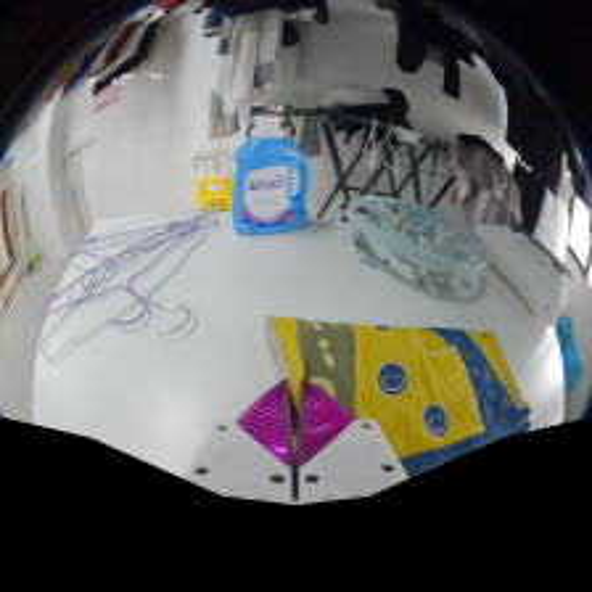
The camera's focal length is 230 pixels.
Could you work out the distance between the blue detergent bottle @ (x=270, y=181) and the yellow towel @ (x=410, y=376) in millimetres? Just the number.
368

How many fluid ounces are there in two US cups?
16 fluid ounces

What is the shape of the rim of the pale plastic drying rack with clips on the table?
Round

Compare the depth of the blue detergent bottle @ (x=270, y=181) and the yellow towel @ (x=410, y=376); which is closer to the camera?
yellow towel

So how far away from us is the white table @ (x=265, y=278) in this picture in millimetres? Just the number.
332

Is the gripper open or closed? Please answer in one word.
Closed

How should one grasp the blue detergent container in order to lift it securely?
By its side handle, kept upright

